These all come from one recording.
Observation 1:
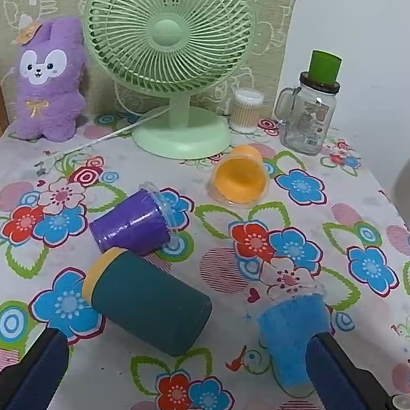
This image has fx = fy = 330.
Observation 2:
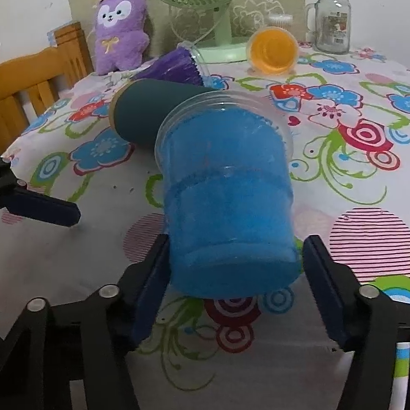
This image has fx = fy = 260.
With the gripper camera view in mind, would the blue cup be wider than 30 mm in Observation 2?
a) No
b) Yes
b)
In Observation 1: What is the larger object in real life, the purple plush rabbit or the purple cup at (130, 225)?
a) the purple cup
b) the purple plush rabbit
b)
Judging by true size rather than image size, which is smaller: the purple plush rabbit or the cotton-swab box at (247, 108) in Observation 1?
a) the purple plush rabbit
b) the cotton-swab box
b)
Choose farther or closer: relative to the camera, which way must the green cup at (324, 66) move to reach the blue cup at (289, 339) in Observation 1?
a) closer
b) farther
a)
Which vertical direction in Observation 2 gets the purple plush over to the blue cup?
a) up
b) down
b)
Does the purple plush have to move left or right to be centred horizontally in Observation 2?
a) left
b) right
b)
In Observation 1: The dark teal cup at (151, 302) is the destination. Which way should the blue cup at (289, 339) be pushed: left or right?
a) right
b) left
b)
